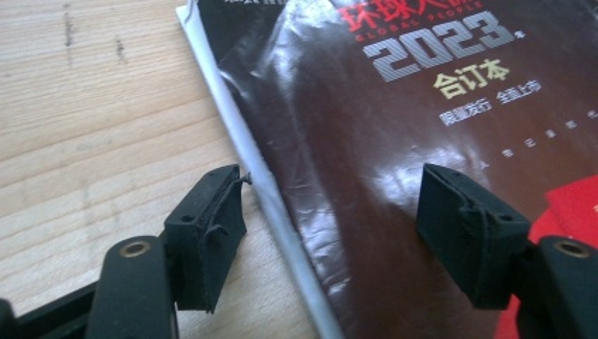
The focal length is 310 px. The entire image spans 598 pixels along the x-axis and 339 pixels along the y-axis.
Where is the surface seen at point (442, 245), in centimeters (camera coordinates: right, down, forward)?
(3.8, 2.0, 8.1)

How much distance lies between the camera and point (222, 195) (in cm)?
8.0

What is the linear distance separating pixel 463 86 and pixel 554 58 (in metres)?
0.056

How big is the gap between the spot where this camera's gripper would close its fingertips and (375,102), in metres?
0.038

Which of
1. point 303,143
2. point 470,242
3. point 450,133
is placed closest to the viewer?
point 470,242

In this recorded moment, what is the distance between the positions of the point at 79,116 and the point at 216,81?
5.8 centimetres

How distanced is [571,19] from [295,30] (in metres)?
0.150

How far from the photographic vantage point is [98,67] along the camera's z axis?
0.439 ft

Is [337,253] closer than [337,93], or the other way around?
[337,253]

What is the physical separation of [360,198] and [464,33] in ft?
0.370

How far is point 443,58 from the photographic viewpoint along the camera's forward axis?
0.141 m

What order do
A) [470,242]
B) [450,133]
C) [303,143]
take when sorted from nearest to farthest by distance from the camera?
[470,242] → [303,143] → [450,133]

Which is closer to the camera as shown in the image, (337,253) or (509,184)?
(337,253)

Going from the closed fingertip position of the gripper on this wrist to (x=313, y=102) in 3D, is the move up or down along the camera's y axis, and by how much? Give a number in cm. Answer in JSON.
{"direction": "up", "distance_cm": 3.2}

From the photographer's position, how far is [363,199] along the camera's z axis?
0.095 metres

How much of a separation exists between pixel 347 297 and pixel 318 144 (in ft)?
0.156

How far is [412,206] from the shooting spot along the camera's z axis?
0.095m

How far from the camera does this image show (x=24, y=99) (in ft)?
0.407

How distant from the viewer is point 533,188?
114mm

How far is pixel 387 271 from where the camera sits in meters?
0.086

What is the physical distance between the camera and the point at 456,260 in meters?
0.075

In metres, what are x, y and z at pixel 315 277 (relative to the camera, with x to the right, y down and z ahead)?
(0.005, 0.032, 0.091)

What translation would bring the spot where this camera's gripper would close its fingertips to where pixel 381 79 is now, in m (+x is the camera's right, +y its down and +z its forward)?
(0.023, -0.043, 0.009)

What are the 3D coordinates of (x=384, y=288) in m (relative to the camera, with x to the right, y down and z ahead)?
(0.023, 0.033, 0.084)

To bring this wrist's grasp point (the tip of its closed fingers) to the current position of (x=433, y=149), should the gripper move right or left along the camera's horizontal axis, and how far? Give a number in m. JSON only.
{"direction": "right", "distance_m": 0.036}

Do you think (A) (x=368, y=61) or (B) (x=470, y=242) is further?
(A) (x=368, y=61)

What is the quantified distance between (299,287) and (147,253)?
54mm
